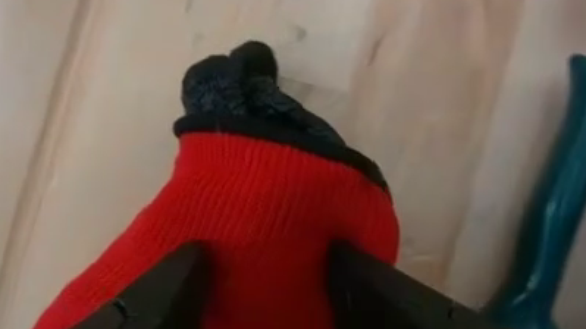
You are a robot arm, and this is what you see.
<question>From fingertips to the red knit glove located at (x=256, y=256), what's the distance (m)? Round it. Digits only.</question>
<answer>0.01</answer>
